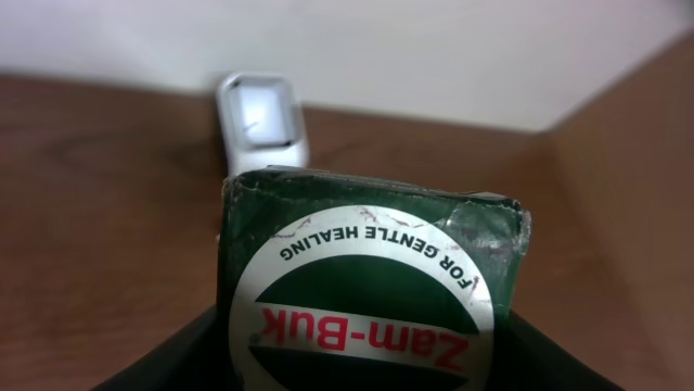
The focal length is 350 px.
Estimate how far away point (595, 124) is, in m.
0.83
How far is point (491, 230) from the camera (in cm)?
7.1
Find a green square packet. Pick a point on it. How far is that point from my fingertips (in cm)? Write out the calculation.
Where the fingertips would meet: at (346, 320), depth ≈ 9.5 cm
Green square packet: at (370, 262), depth ≈ 7.1 cm
Forward = object depth − fingertip depth = 7.1 − 9.5 = -2.4 cm
Right of the fingertips ≈ 0.5 cm
Down from the fingertips ≈ -2.0 cm
Distance = √(forward² + right² + down²) = √((-2.4)² + 0.5² + (-2.0)²) = 3.2 cm
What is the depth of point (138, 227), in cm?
35.4
